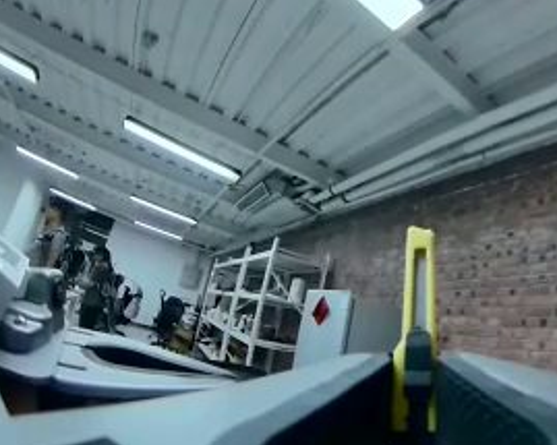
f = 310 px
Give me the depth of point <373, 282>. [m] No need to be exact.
That's 2.5 m.
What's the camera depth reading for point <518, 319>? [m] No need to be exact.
The depth is 1.2 m.
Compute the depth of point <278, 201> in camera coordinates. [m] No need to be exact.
It's 4.0 m away.
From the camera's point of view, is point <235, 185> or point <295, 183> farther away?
Point <235, 185>, by depth.
